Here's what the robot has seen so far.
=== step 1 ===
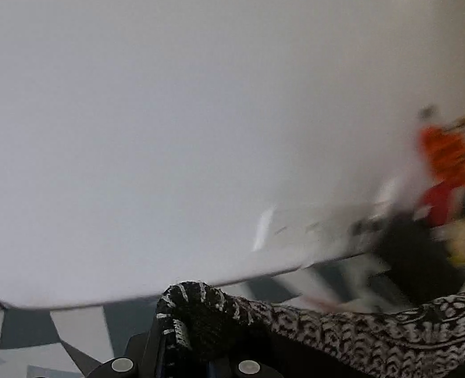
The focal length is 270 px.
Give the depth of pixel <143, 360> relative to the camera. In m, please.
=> 0.075
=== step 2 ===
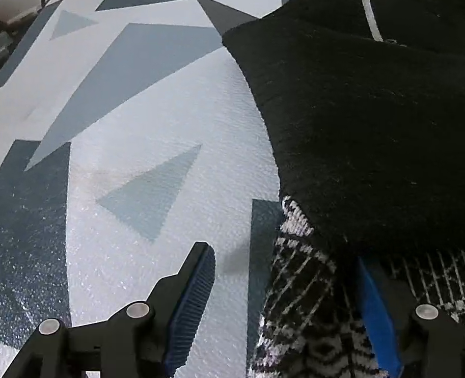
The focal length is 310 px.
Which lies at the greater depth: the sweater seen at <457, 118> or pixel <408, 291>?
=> sweater seen at <457, 118>
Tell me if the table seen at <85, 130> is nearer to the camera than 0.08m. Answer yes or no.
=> No.
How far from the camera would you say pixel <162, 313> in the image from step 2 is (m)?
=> 0.082
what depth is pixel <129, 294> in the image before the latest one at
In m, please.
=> 0.393
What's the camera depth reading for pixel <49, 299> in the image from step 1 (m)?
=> 0.323
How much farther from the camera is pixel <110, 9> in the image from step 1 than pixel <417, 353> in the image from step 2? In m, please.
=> 0.146
